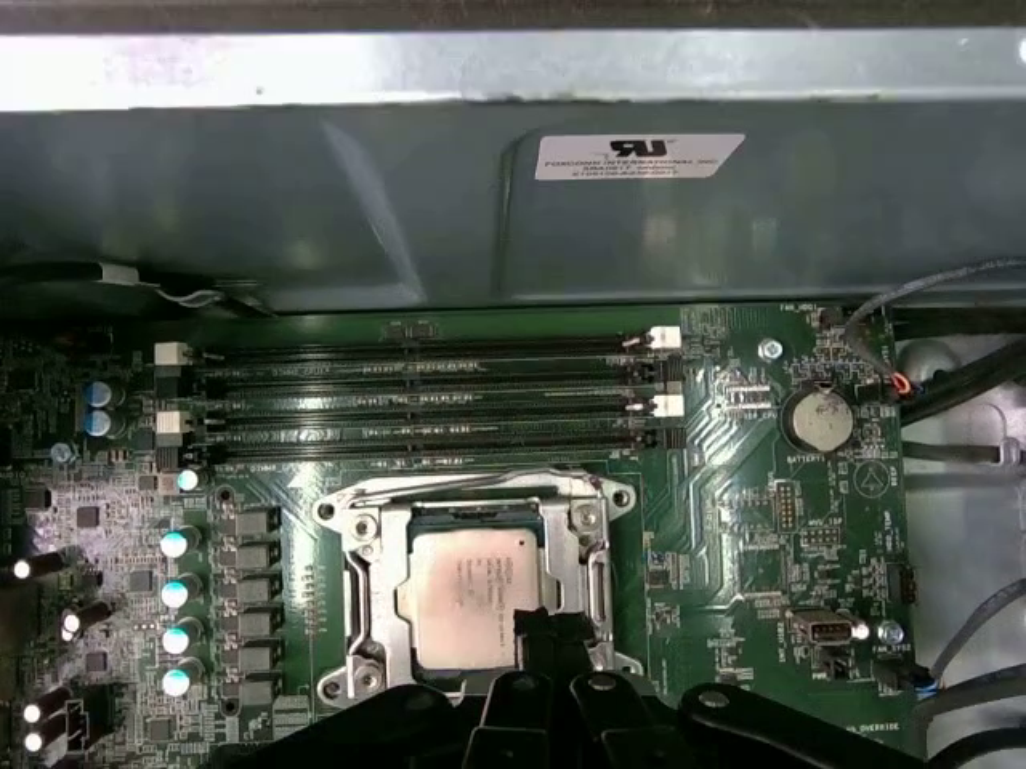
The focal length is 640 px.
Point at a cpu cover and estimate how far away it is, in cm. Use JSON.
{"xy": [382, 603], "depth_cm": 19.4}
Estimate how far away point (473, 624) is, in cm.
19.4
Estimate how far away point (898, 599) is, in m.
0.204
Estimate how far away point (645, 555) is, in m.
0.205
